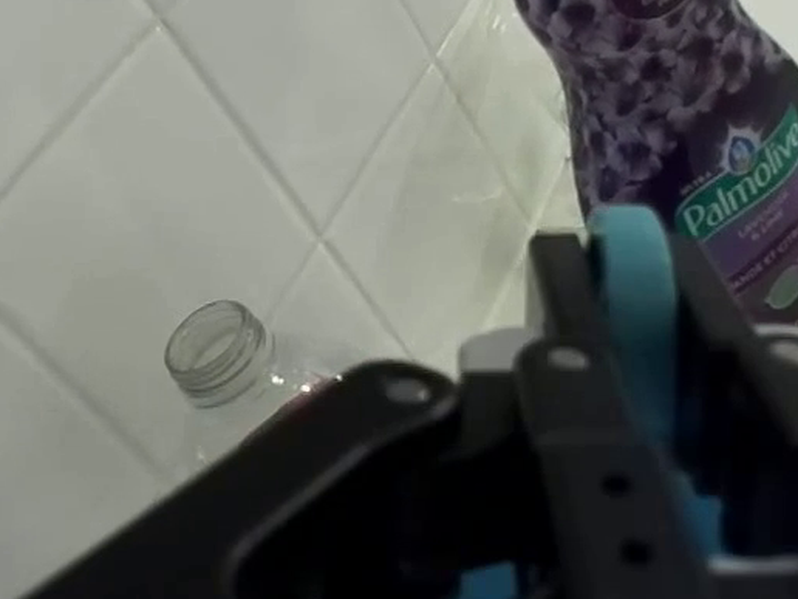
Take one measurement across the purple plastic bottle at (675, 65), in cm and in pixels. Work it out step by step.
Real size ≈ 7.1 cm
Opposite edges: (566, 100), (769, 35)
Apparent size = √((769 − 566)² + (100 − 35)²) = 213 px
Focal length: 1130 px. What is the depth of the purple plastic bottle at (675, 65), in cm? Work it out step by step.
Distance = focal length × real size ÷ apparent size = 1130 × 7.1 ÷ 213 = 37.7 cm
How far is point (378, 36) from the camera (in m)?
0.49
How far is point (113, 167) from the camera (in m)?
0.38
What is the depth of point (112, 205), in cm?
37.4
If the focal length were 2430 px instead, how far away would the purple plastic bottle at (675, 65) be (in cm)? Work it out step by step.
Distance = focal length × real size ÷ apparent size = 2430 × 7.1 ÷ 213 = 81.0 cm
